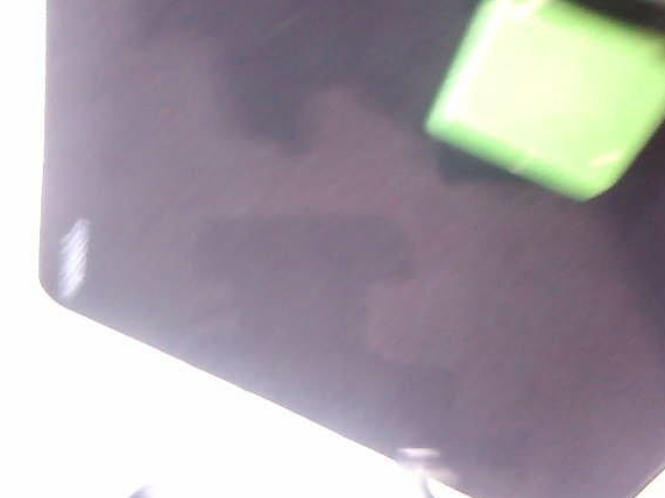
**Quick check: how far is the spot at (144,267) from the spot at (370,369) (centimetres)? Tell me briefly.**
Roughly 10.9 cm in a straight line.

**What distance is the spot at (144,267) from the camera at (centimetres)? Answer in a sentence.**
Its depth is about 23.5 cm.

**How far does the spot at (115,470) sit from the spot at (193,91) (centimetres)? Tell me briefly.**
Roughly 24.6 cm.

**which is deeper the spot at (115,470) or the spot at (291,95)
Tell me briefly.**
The spot at (115,470).

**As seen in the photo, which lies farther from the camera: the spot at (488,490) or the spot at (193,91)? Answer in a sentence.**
The spot at (488,490) is deeper.

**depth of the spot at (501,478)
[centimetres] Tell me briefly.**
About 23.3 cm.

